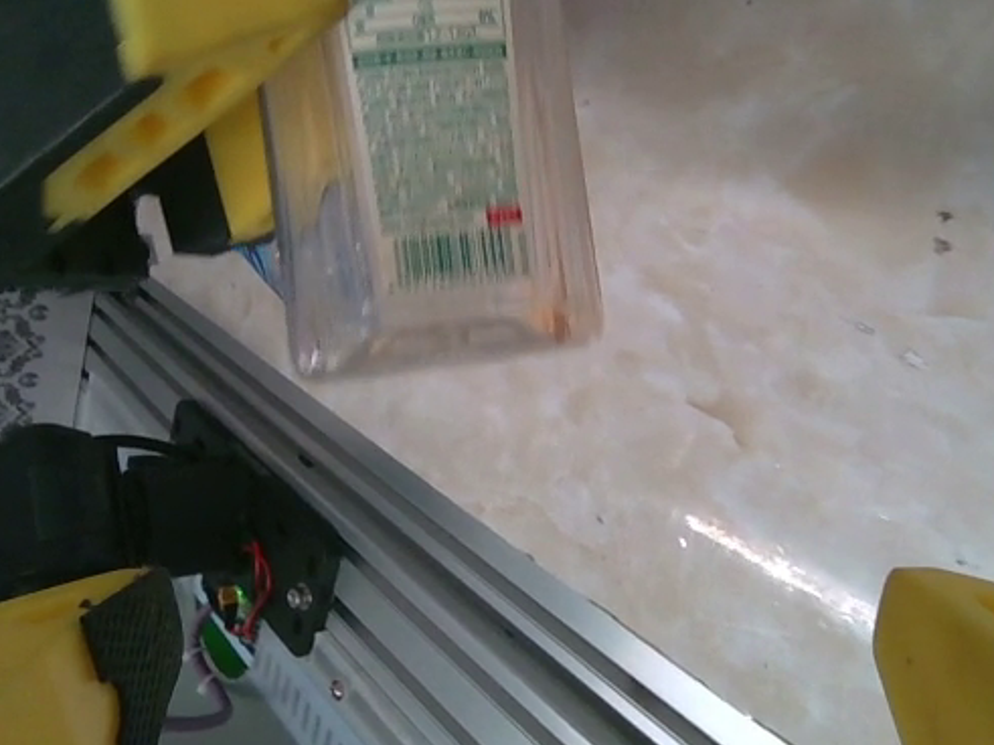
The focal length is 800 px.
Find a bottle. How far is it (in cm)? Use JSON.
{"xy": [434, 233], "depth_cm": 13.5}
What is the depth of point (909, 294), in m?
0.219
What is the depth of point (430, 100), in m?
0.136
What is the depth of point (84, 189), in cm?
13.1
